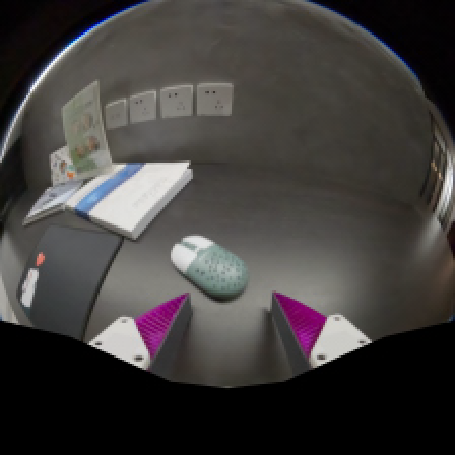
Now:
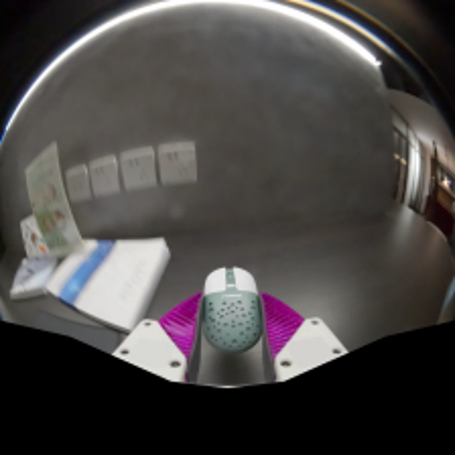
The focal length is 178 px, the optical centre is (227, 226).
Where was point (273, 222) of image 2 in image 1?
[302, 172]
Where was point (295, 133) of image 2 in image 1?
[334, 92]
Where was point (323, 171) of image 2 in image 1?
[360, 137]
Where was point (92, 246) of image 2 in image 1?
[120, 167]
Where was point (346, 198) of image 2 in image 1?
[379, 173]
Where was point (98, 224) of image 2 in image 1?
[131, 148]
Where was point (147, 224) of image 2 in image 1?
[177, 151]
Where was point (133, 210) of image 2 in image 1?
[166, 136]
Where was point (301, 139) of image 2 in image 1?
[340, 99]
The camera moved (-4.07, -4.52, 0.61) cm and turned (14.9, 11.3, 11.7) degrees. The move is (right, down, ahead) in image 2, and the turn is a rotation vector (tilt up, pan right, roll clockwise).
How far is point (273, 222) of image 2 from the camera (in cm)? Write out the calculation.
In image 1: (302, 172)
Lens distortion: too large to triangulate
Depth ≈ 50.5 cm
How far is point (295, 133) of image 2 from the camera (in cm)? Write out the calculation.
In image 1: (334, 92)
Lens distortion: too large to triangulate
Depth ≈ 39.0 cm
